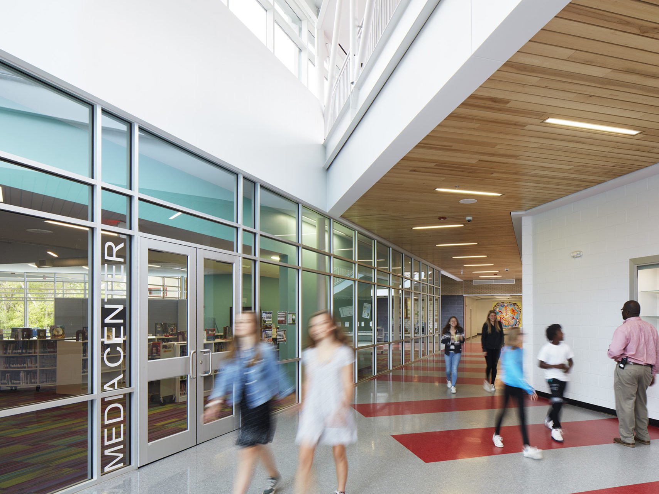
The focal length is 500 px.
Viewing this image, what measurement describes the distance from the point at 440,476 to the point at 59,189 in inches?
164

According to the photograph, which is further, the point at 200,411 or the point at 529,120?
the point at 200,411

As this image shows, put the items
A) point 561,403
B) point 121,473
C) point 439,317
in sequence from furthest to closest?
point 439,317, point 561,403, point 121,473

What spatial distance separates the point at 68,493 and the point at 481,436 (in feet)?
14.3

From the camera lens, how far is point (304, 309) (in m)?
8.42

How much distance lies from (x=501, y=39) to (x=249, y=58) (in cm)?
444

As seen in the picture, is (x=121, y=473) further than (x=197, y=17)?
No

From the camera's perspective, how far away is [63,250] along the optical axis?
4.22 meters

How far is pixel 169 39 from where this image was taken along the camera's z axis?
5221mm

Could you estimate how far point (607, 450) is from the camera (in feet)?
17.3

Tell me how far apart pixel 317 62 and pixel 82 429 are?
7806 millimetres

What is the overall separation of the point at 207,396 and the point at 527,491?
351 centimetres

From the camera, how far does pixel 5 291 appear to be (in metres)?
3.80

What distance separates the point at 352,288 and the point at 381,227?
1.54 metres

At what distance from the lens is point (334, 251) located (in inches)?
387

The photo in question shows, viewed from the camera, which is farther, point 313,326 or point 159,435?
point 159,435

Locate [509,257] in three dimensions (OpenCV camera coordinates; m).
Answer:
(6.33, 0.38, 17.19)

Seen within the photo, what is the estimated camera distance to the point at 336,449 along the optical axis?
143 inches

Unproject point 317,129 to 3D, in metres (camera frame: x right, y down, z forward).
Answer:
(-0.22, -2.17, 9.15)

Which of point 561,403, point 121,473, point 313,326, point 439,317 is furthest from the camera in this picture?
point 439,317

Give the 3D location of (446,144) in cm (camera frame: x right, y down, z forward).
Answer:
(131, -114, 547)

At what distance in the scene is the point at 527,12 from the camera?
2895mm

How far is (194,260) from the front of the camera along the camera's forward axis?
224 inches
